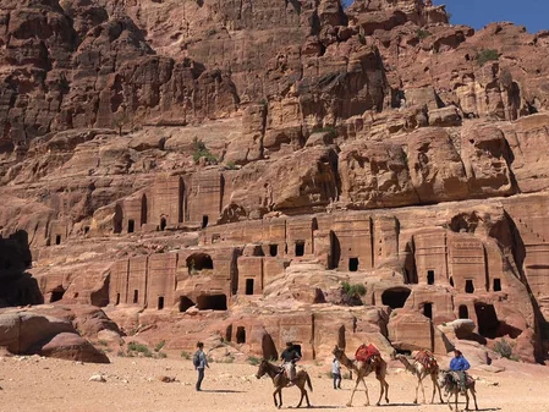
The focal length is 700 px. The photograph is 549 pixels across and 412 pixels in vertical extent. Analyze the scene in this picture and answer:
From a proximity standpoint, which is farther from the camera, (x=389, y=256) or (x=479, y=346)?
(x=389, y=256)

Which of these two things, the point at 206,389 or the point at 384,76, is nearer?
the point at 206,389

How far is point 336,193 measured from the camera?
2364 inches

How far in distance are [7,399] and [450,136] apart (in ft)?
154

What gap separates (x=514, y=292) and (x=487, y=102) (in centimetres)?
3516

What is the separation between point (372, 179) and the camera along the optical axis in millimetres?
58257

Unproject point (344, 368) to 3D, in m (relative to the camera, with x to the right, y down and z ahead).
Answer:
(3.22, 7.51, 32.50)

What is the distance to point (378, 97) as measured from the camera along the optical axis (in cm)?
7263

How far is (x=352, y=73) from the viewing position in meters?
73.8

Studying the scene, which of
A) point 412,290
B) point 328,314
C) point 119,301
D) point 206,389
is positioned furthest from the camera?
point 119,301

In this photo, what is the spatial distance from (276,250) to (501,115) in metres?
33.1

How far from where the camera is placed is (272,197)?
203 feet

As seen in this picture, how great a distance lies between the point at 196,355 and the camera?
2272cm

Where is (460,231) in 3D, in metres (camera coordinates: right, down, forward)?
(13.51, 1.87, 51.17)

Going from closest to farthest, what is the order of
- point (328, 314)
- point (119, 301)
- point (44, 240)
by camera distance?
point (328, 314) → point (119, 301) → point (44, 240)

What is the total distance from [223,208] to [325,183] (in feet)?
34.7

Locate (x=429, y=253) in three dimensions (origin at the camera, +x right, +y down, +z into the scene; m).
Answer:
(10.84, 3.33, 49.13)

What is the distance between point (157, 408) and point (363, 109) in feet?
191

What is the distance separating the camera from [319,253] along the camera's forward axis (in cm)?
5144

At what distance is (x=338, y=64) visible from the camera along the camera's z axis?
77006 millimetres

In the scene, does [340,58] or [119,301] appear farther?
[340,58]

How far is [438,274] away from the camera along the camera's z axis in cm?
4854

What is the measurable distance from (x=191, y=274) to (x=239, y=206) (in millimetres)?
12161
